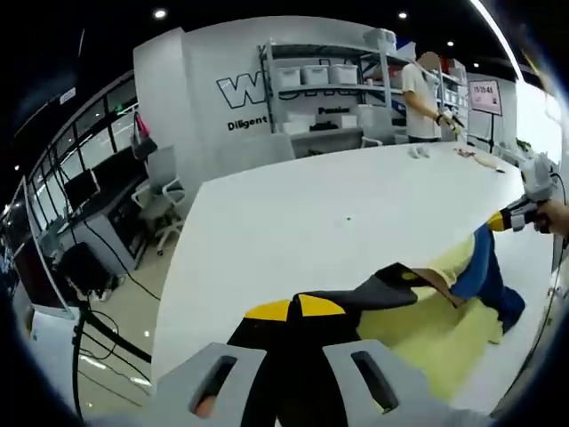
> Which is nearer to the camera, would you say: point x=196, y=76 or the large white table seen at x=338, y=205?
The large white table seen at x=338, y=205
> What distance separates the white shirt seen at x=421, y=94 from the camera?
0.99 metres
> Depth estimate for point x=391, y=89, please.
1.85 metres
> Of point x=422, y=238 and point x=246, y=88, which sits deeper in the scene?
Point x=246, y=88
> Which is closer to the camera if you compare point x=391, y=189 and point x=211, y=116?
Point x=391, y=189
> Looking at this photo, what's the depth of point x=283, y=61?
1.97 metres
